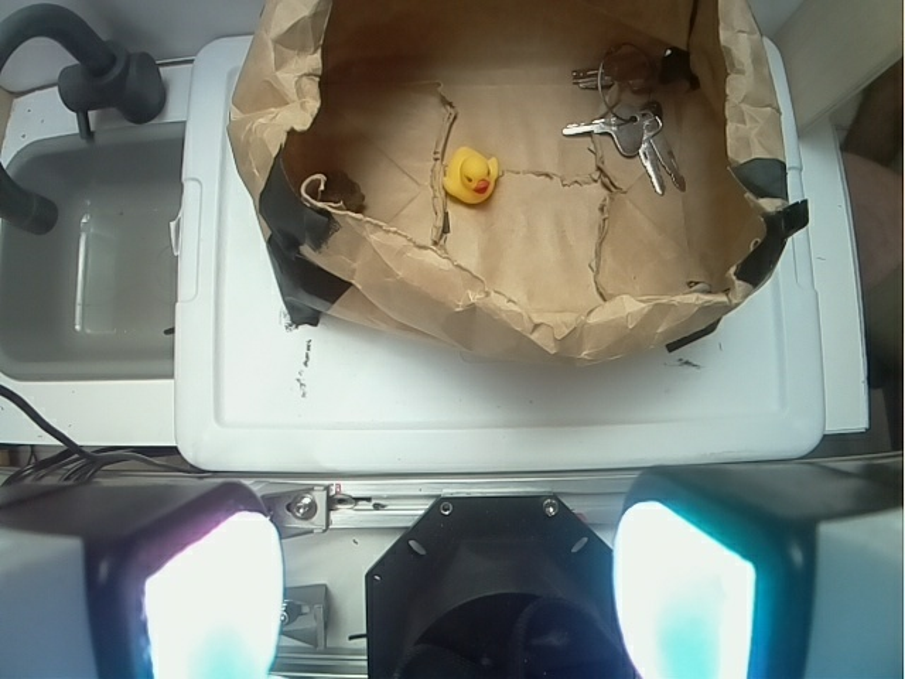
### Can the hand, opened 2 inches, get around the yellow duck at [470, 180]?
Yes.

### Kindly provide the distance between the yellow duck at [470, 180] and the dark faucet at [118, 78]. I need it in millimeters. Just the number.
256

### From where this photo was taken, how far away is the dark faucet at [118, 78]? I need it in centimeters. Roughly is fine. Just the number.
30

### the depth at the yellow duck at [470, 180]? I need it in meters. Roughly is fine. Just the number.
0.28

